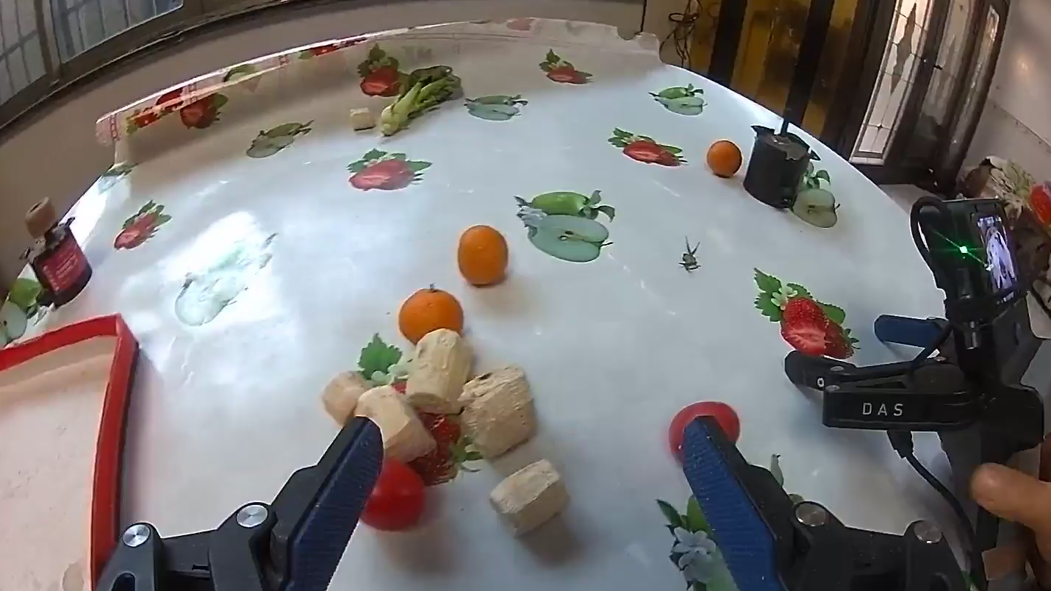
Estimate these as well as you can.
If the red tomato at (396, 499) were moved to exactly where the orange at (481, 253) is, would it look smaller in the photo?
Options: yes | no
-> yes
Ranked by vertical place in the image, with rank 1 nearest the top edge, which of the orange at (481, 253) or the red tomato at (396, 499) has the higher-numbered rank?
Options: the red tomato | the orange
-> the red tomato
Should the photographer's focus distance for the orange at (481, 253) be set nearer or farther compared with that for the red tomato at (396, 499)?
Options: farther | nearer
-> farther
